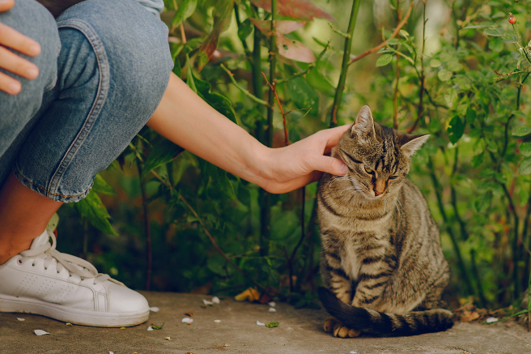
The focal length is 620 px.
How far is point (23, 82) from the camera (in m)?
0.59
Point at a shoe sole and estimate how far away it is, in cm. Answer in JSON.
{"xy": [48, 309], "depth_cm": 79.9}
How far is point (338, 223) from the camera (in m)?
0.89
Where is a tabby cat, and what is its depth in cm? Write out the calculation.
Pixel: (380, 239)
Edges: (365, 106), (389, 334)
Size in pixels = √((389 − 365)² + (334 − 106)²) = 229 px
Physical size ≈ 33.0 cm
Distance = focal length × physical size ÷ size in pixels = 620 × 33.0 ÷ 229 = 89.3 cm
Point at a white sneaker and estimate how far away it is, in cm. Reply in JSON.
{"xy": [49, 287], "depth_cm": 79.4}
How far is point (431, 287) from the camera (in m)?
0.94
